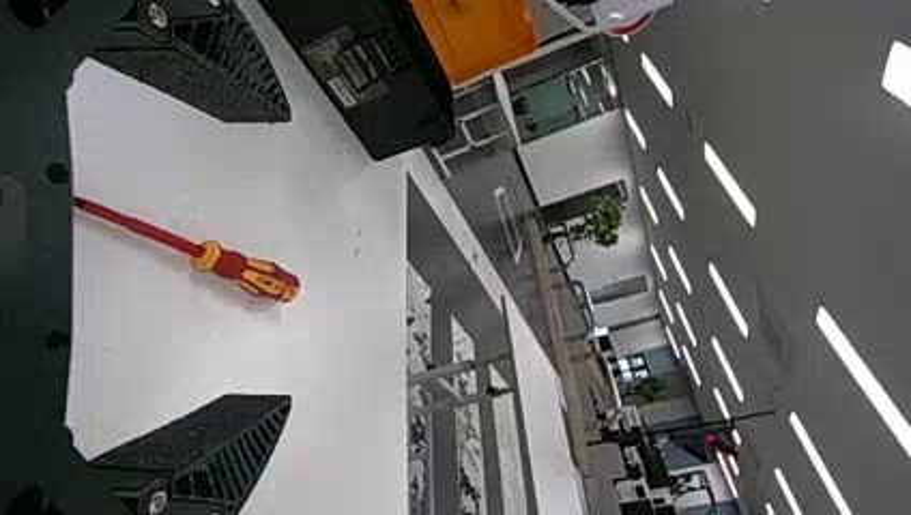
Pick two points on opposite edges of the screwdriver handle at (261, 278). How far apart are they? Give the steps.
Real size ≈ 9.5 cm
Edges: (198, 255), (297, 292)
Apparent size = sqrt((297 - 198)^2 + (292 - 255)^2) = 106 px
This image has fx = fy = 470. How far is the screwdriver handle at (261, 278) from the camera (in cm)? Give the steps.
Distance from the camera = focal length * real size / apparent size = 470 * 9.5 / 106 = 42.1 cm
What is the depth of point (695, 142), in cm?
607.2
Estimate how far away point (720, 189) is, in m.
5.645
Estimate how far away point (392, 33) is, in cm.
62.5
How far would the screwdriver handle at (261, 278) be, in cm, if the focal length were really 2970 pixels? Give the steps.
Distance from the camera = focal length * real size / apparent size = 2970 * 9.5 / 106 = 266.2 cm
